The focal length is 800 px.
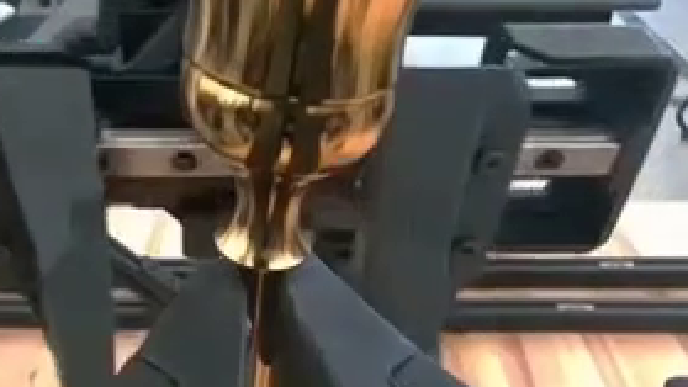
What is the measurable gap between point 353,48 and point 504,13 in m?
0.88

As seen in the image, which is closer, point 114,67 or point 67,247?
point 67,247

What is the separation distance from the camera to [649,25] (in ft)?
11.29

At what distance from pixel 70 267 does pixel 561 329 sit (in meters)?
0.60

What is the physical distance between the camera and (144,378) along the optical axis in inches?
2.71

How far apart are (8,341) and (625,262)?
52.6 centimetres

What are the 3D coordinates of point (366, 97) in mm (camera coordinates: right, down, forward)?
(2, -11, 95)

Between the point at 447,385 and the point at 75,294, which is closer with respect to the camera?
the point at 447,385

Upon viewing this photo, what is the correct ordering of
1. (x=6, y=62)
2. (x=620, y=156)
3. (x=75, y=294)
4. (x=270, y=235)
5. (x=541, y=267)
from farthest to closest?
(x=541, y=267) → (x=620, y=156) → (x=6, y=62) → (x=75, y=294) → (x=270, y=235)

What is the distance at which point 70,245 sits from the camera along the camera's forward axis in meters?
0.14

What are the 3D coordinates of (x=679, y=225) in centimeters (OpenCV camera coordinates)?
(29.8, 2.7, 80.8)

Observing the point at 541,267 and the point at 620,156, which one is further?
the point at 541,267

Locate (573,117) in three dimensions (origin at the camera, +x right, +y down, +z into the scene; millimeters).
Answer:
(49, -17, 190)

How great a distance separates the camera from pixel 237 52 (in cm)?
8.9

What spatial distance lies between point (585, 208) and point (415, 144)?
0.213 feet

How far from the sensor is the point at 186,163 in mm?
174

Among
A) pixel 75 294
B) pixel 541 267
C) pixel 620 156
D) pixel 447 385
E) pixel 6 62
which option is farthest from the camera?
pixel 541 267

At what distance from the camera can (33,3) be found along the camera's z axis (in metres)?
2.14

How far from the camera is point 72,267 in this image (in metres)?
0.14

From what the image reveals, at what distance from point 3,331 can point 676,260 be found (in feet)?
1.88

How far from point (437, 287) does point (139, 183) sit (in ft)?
0.23

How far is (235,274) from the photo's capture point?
0.10 metres

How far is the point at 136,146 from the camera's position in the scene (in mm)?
169
